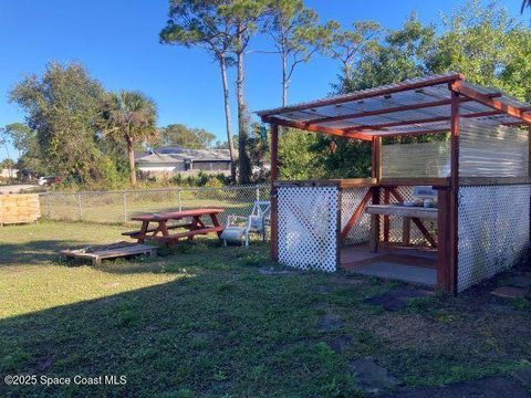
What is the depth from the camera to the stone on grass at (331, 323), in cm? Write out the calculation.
Opposite edges: (318, 323), (341, 323)
Actual size parallel to the image plane ≈ 24.3 cm
Size in the image = 341 - 318 = 23 px
Focal length ≈ 430 px
Distance = focal length × actual size / size in the image = 430 × 24.3 / 23 = 454.3 cm
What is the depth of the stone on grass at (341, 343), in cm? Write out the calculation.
Opposite edges: (328, 344), (351, 344)
Actual size parallel to the image plane ≈ 20.1 cm
Size in the image = 351 - 328 = 23 px
Distance = focal length × actual size / size in the image = 430 × 20.1 / 23 = 375.8 cm
